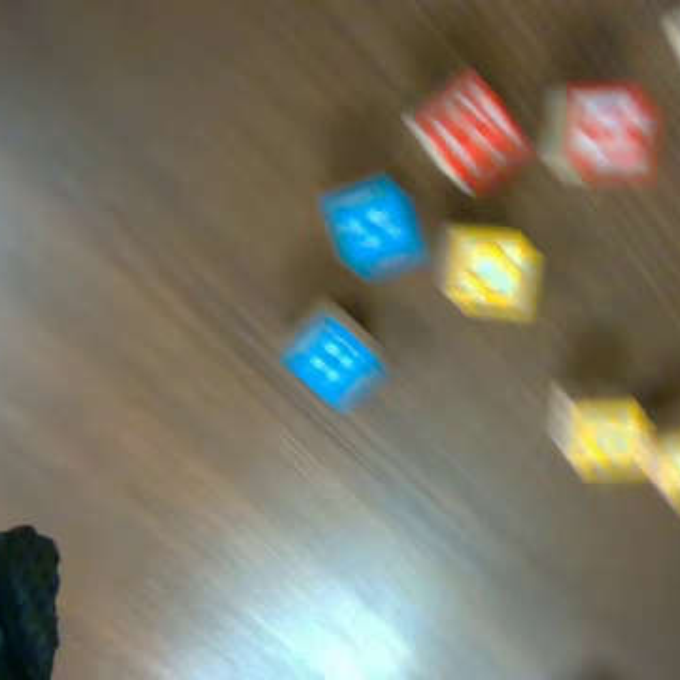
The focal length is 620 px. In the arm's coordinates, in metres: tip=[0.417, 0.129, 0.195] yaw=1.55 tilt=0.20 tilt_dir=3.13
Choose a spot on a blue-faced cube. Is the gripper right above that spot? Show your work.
Blue-faced cube: pixel (369, 214)
Going straight down, the gripper lands at: (355, 304)
Error right in the image ≈ 0.005 m
Error up in the image ≈ 0.044 m
Image right, in the arm's axes = (cos(yaw), sin(yaw)) = (cos(1.55), sin(1.55)) = (0.021, 1.000)
Image up, in the arm's axes = (-sin(yaw), cos(yaw)) = (-1.000, 0.021)
Move = error right * image right + error up * image up = 0.005 * (0.021, 1.000) + 0.044 * (-1.000, 0.021) = (-0.044, 0.006) m
Target = tip + move = (0.417, 0.129) + (-0.044, 0.006) = (0.373, 0.135) m
Length of the move = sqrt((-0.044)^2 + 0.006^2) = 0.044 m
Lined up (within 0.02 m)? 0.044 >= 0.02, so no
